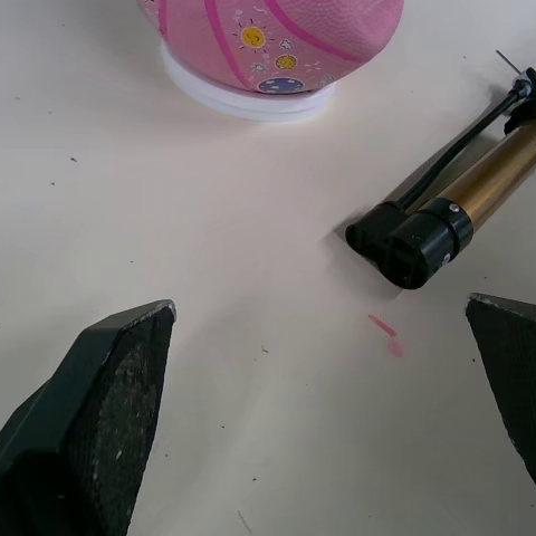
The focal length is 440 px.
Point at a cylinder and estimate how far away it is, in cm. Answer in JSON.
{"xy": [491, 181], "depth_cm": 22.8}
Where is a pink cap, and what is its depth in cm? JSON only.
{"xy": [275, 47], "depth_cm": 20.8}
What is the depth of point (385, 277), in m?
0.201
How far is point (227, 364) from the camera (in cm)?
15.8
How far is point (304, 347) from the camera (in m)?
0.169
